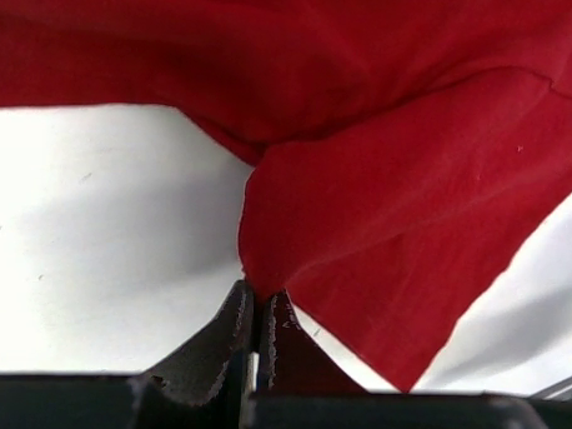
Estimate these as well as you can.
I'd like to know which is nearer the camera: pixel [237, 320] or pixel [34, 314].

pixel [237, 320]

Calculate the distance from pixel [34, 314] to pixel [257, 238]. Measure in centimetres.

7.9

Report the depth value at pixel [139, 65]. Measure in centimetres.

14.7

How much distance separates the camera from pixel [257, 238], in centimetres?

16.3

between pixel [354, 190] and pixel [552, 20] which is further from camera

pixel [552, 20]

